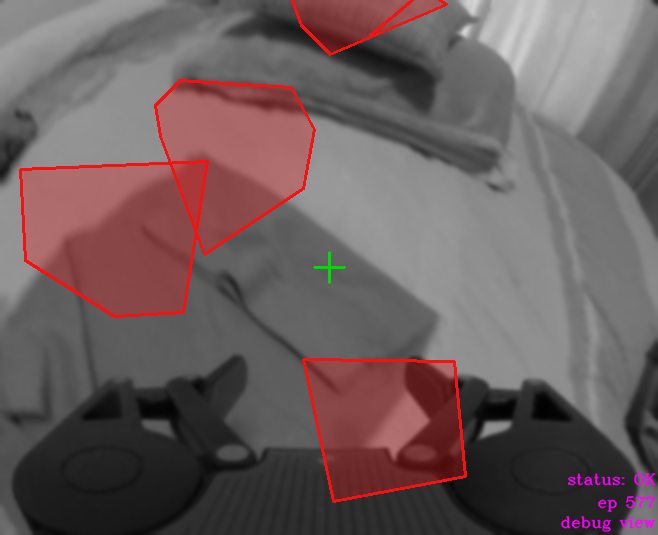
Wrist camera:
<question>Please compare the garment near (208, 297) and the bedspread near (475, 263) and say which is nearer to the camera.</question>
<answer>garment</answer>
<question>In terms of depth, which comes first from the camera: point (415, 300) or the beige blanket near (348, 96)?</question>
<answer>point (415, 300)</answer>
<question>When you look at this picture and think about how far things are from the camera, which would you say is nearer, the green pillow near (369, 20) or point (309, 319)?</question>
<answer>point (309, 319)</answer>
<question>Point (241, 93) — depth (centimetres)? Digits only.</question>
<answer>54.6</answer>
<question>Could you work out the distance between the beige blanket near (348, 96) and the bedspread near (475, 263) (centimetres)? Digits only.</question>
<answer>36.6</answer>
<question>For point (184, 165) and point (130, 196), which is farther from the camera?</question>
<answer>point (184, 165)</answer>
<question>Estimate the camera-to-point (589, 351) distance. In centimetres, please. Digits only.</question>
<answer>34.8</answer>
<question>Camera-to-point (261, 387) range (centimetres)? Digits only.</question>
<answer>25.5</answer>
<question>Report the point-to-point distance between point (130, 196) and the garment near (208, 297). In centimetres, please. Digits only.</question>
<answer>21.6</answer>
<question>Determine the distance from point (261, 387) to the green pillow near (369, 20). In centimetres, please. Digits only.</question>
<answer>57.6</answer>
